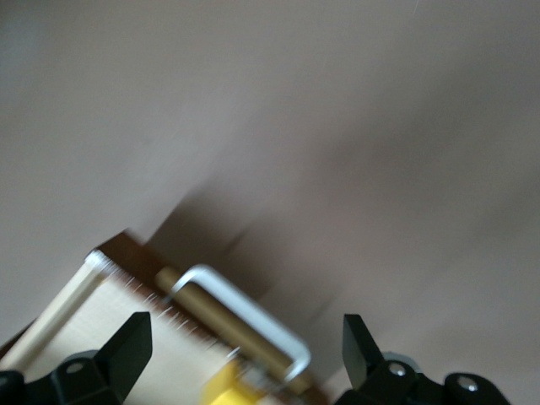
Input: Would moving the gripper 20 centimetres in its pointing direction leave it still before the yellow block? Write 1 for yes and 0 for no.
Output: 0
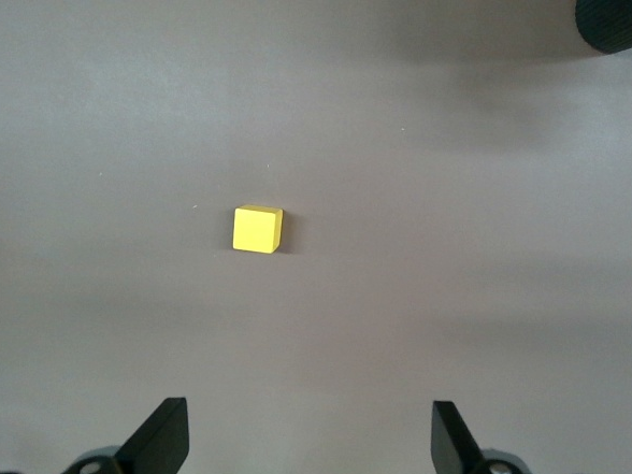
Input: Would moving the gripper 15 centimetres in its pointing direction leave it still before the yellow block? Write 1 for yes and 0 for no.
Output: 1
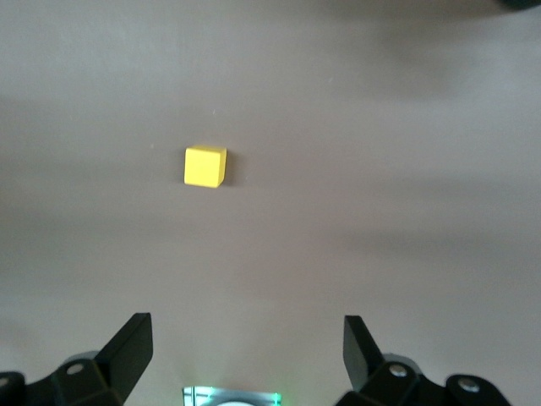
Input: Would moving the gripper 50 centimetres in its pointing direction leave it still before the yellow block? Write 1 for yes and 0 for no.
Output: 0
